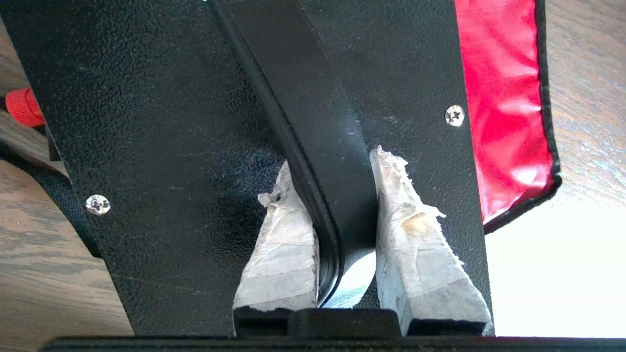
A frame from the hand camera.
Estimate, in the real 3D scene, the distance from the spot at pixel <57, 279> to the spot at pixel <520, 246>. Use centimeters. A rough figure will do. Somewhere around 57 cm.
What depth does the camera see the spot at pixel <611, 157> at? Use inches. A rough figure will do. 16 in.
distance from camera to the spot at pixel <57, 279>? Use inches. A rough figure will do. 14 in from the camera.
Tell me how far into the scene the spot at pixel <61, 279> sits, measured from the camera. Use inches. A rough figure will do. Looks like 14 in.
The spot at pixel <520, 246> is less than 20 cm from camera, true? nope
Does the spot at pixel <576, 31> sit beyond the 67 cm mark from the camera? nope
